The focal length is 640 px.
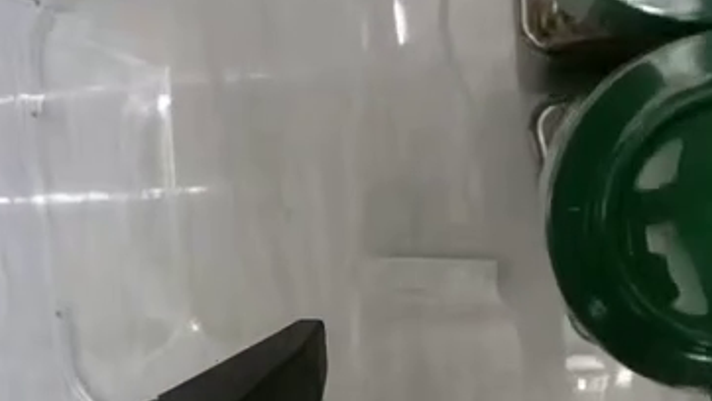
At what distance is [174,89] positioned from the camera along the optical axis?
0.202m

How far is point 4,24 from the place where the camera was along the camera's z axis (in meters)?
0.213

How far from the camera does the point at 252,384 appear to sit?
0.267ft

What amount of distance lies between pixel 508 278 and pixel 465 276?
1.3 centimetres

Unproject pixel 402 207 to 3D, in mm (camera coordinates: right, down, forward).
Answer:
(14, 2, 189)

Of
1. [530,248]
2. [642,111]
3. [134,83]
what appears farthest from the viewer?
[134,83]

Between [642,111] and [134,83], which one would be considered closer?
[642,111]

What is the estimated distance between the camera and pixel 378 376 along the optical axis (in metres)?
0.196

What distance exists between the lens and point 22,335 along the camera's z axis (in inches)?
8.78

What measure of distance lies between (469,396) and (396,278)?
0.043 metres

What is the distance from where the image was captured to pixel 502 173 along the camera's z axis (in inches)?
7.13

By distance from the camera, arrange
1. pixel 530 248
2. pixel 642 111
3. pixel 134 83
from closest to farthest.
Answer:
1. pixel 642 111
2. pixel 530 248
3. pixel 134 83

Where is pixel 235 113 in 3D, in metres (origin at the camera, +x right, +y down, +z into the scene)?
(-0.035, -0.026, 0.198)

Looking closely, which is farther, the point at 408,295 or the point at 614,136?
the point at 408,295

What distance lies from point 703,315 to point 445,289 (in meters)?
0.125

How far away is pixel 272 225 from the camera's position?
0.199 meters

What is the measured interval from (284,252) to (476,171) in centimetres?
6.3

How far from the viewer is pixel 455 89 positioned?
0.182 meters

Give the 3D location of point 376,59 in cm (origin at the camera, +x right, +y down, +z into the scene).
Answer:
(0.7, -4.0, 18.7)

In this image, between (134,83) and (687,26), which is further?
(134,83)

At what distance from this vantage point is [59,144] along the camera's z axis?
0.213m

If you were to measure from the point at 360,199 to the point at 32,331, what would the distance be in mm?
117
